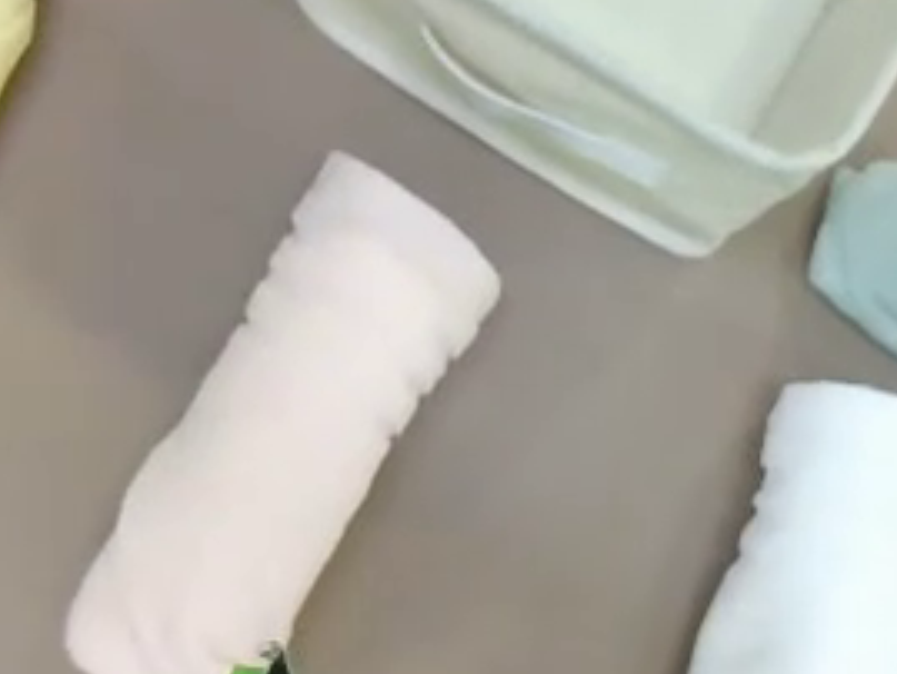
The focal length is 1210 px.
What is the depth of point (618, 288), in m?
0.517
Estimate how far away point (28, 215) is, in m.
0.469
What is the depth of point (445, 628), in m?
0.493
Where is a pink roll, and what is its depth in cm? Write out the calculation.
Pixel: (375, 295)
Opposite edges: (195, 402), (360, 504)
Apparent size = √((360 - 195)² + (504 - 402)²) = 194 px
True size ≈ 7.0 cm
Depth = focal length · true size / apparent size = 1210 · 7.0 / 194 = 43.7 cm
